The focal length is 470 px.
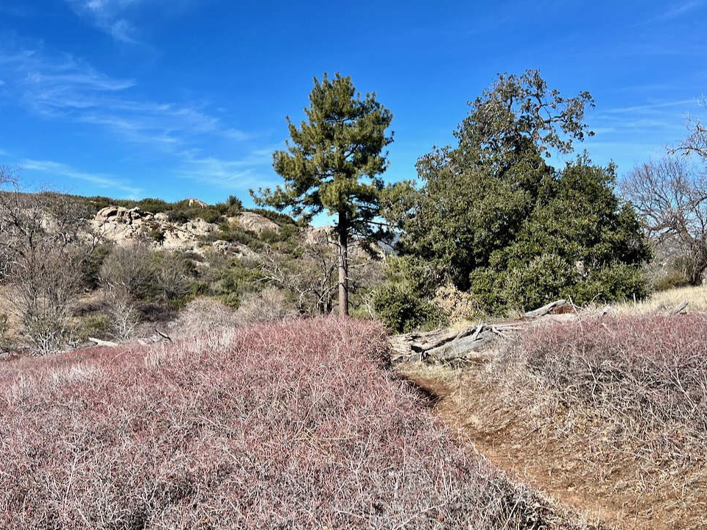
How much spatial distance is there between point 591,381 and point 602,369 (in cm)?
19

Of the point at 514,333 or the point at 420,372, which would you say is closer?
the point at 514,333

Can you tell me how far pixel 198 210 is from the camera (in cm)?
4611

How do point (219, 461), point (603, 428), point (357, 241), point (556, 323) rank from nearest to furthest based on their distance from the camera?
point (219, 461)
point (603, 428)
point (556, 323)
point (357, 241)

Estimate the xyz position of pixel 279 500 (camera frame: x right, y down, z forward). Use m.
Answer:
(-0.41, 1.29, 2.55)

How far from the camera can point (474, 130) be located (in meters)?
17.4

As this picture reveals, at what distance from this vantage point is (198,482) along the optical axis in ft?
9.21

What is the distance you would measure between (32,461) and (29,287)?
60.1 ft

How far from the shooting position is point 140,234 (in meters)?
38.5

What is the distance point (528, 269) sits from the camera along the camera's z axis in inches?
508

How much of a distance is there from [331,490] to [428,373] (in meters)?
6.12

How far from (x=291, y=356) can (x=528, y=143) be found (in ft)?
47.9

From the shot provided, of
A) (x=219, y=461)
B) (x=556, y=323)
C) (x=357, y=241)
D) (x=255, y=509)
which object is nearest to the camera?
(x=255, y=509)

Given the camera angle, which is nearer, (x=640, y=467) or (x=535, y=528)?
(x=535, y=528)

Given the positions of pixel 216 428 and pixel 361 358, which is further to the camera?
pixel 361 358

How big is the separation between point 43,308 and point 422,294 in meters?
15.0

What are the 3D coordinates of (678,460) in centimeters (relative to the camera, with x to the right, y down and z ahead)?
(270, 162, 387)

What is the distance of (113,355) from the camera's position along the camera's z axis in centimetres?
814

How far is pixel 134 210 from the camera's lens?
41995 mm

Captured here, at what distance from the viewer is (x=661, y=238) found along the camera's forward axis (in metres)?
20.9

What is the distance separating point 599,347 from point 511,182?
1150cm

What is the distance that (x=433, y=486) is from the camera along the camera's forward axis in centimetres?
257

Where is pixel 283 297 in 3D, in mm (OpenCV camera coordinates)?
(-3211, 1509, 21422)
